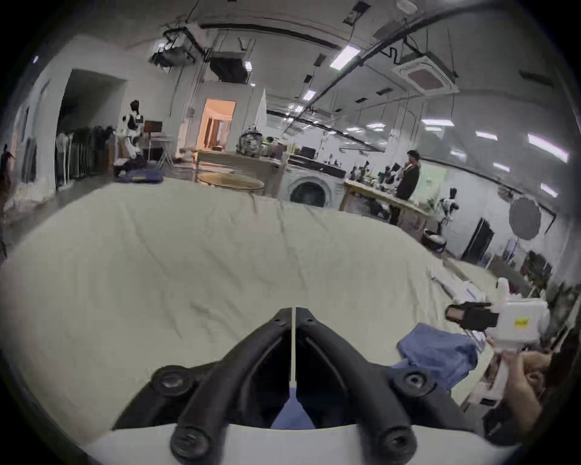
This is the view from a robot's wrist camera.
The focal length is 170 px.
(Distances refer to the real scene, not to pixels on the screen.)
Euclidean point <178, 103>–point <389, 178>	22.0 feet
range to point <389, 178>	12.7 feet
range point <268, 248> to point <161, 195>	1.8 feet
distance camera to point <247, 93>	15.1 feet
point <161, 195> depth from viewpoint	1.9 feet
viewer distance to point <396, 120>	16.7 feet
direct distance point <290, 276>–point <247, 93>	21.8 feet
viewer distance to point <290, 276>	1.4 feet
